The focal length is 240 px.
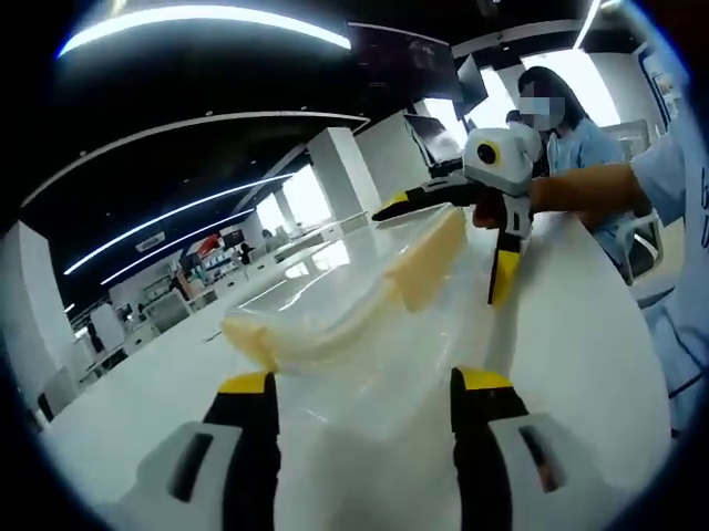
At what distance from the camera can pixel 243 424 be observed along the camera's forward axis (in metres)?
0.059

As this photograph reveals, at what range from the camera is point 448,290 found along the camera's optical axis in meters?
0.218

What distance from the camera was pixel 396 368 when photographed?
0.474 ft

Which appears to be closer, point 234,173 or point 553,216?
point 553,216

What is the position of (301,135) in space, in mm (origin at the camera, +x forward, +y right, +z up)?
(3990, -1159, 2557)

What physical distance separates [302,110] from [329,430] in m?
3.946

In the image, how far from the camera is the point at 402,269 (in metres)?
0.116

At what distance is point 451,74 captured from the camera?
78.6 centimetres

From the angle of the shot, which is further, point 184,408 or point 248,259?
point 248,259

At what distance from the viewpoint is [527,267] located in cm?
18.3

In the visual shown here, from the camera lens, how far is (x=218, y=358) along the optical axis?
26.7 centimetres

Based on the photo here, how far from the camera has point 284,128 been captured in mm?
3441

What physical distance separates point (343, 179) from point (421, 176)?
1555 mm

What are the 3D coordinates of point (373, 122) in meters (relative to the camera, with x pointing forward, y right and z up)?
(4.375, 0.282, 3.099)

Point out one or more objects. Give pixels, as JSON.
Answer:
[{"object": "clear plastic storage box", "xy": [366, 321]}, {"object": "white table", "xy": [587, 332]}, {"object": "light blue sleeve", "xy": [676, 178]}]

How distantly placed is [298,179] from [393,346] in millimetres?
5702

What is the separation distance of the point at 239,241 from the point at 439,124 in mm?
5058

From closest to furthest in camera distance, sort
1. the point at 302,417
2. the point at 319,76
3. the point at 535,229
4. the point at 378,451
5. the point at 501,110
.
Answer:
the point at 378,451
the point at 302,417
the point at 535,229
the point at 319,76
the point at 501,110
